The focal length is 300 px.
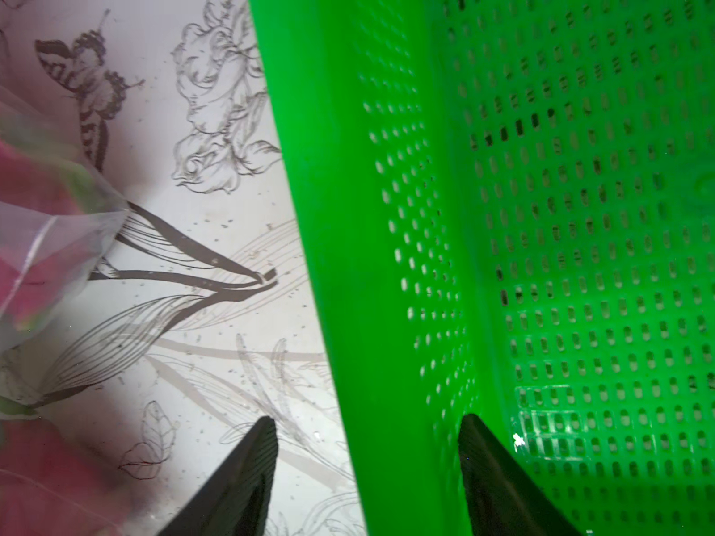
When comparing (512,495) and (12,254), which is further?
(12,254)

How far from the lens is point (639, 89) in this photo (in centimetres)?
11.9

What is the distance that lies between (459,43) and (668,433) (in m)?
0.188

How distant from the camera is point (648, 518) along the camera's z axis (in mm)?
137

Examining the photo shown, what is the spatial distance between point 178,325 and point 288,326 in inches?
3.16

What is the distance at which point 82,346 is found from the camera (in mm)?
231

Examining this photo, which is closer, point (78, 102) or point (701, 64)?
point (701, 64)

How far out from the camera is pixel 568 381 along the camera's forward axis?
138 mm

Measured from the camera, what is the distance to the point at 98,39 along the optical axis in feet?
0.652

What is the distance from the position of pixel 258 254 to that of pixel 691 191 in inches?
8.24

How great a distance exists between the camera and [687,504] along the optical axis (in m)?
0.132

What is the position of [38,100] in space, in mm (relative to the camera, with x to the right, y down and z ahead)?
(-226, -110, 217)

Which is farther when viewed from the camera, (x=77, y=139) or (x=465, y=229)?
(x=77, y=139)

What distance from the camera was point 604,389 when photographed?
0.135 m

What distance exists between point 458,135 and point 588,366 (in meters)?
0.115

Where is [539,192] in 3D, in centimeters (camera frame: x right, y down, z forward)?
(8.2, -3.2, 13.3)

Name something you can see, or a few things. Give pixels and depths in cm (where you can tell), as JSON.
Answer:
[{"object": "green basket", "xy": [344, 232]}, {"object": "mat", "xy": [223, 324], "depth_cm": 19.6}]

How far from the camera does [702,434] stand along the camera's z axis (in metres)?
0.129
